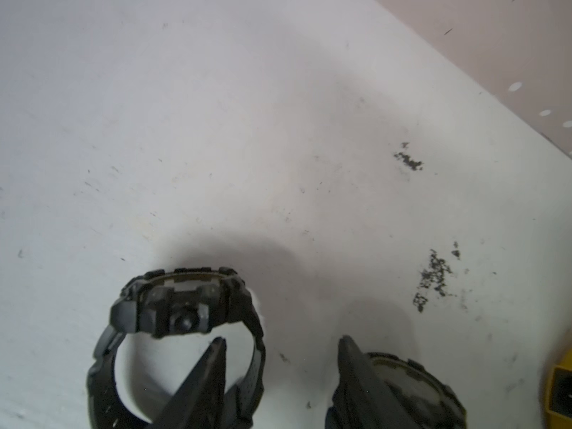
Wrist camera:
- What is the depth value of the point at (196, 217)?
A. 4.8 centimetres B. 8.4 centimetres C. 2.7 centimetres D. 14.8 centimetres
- D.
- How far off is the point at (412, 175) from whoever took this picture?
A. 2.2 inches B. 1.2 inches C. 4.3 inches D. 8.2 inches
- D.
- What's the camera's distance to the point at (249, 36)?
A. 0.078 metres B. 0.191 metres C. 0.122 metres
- B.
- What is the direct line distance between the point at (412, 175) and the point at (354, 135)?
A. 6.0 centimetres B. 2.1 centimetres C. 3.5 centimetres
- A.
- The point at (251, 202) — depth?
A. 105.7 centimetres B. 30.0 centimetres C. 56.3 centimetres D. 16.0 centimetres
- D.
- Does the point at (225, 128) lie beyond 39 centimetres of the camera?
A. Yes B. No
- B.
